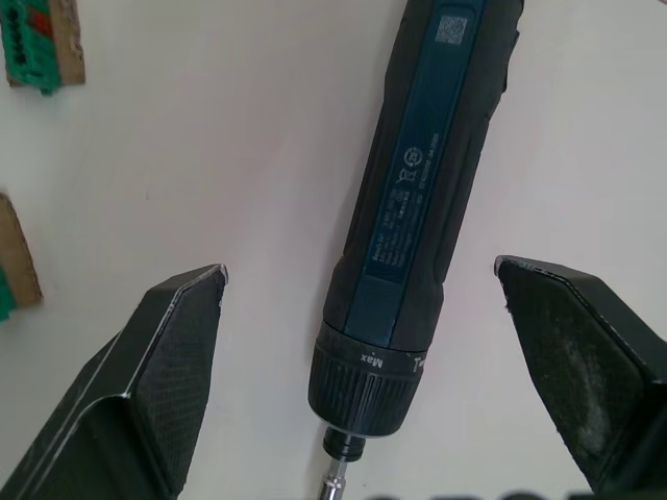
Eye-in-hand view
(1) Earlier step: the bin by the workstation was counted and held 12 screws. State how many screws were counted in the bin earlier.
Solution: The bin held 12 screws.
(2) Tell me if the electric screwdriver at (417, 208) is beyond 0.2 m from the camera. Reply YES or NO.
Solution: NO
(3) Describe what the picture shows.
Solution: A black and dark blue electric screwdriver lies on a white surface between two dark gripper fingers, with pieces of green and brown material at the left edge.
(4) What's the distance to the spot at (403, 354) from the camera position? Use metres.
Solution: 0.129
(5) What's the spatial distance between the spot at (419, 254) and the spot at (356, 402)? Use metres.
Solution: 0.051
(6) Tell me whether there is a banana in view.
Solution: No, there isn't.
